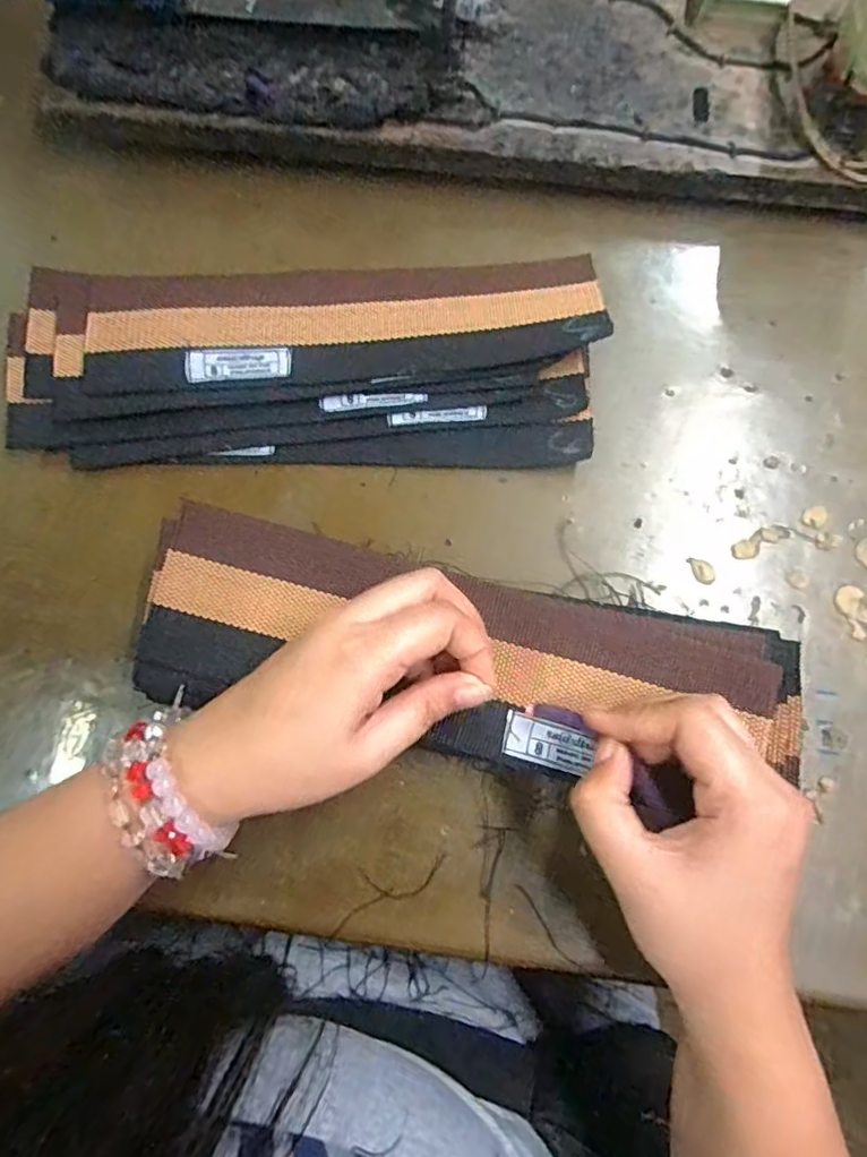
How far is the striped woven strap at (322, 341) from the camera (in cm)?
34.7
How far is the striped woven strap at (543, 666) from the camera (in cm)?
29.5
